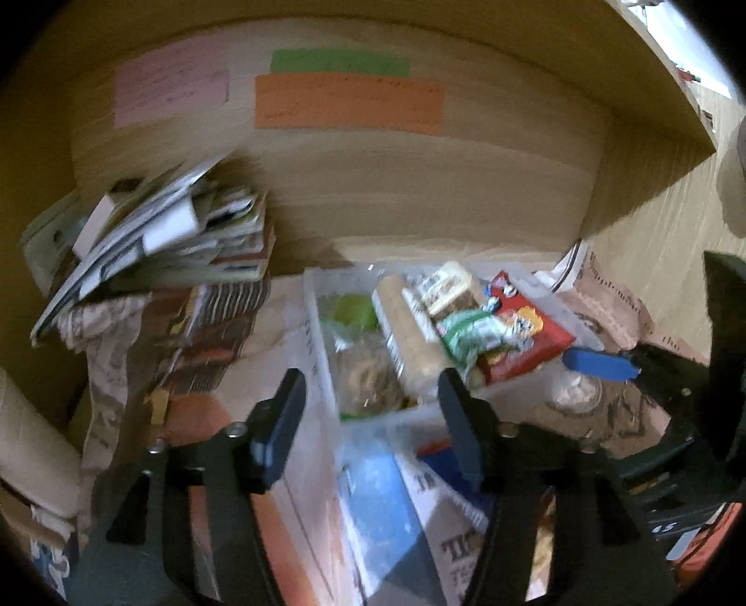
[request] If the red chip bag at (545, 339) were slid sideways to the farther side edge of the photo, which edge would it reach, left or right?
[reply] Left
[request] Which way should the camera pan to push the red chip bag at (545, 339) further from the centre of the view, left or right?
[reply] Left
